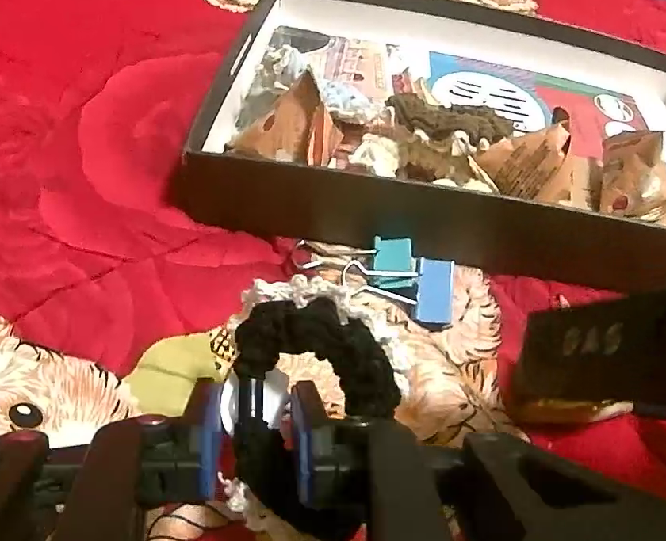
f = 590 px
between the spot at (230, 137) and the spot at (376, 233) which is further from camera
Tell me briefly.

Probably the spot at (230, 137).

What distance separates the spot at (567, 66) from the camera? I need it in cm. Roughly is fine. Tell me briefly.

Estimated at 39 cm.

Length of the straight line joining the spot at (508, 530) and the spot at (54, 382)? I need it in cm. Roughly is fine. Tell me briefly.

That's roughly 17 cm.

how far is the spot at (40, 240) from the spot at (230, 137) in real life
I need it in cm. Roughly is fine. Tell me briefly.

About 11 cm.

